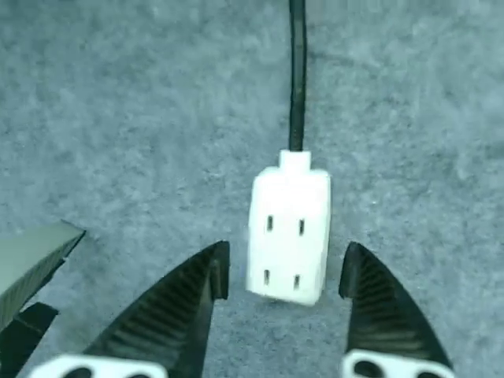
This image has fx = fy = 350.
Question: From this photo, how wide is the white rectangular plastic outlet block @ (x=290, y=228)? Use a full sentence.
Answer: To fit around the white rectangular plastic outlet block @ (x=290, y=228), the fingers should spread 3.1cm.

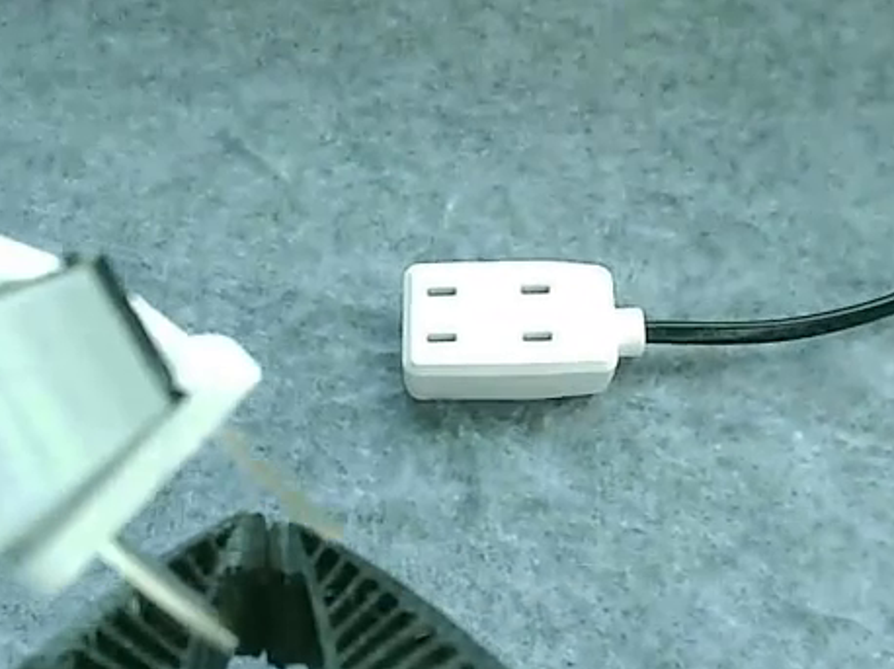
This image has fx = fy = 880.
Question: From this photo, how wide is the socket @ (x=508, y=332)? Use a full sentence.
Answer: To fit around the socket @ (x=508, y=332), the fingers should spread 3.3cm.

